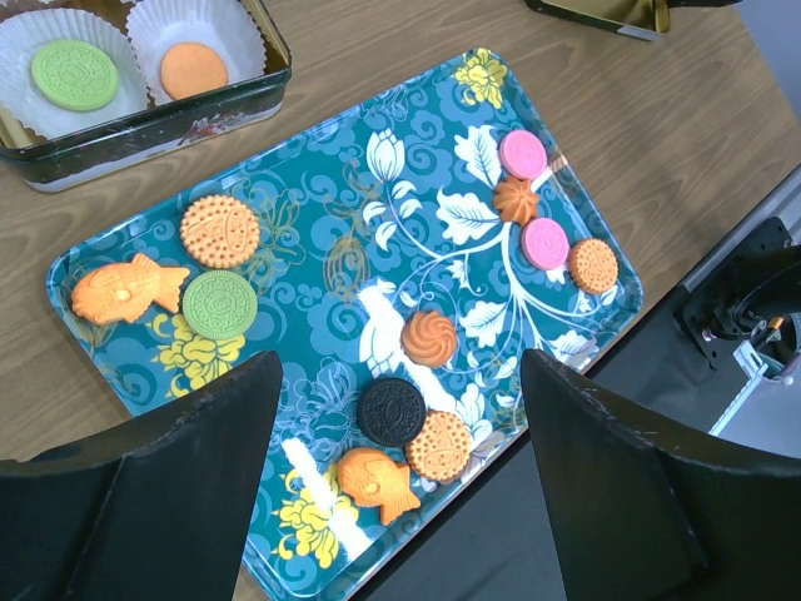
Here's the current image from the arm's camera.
> Would the left arm have the shorter reach to the orange cookie at (220, 231), if arms stood at the photo's left and right edges?
yes
> A hand reaching in from which edge of the photo is less likely to knock the orange cookie at (220, 231), left or right?
right
> Zoomed in at the top of this image and scrolling down, which of the black cookie at (391, 412) or the orange cookie at (220, 231) comes into view first?
the orange cookie
> If a printer prints this photo starting from its bottom edge, which of the orange cookie at (220, 231) or the black cookie at (391, 412) gets printed first?
the black cookie
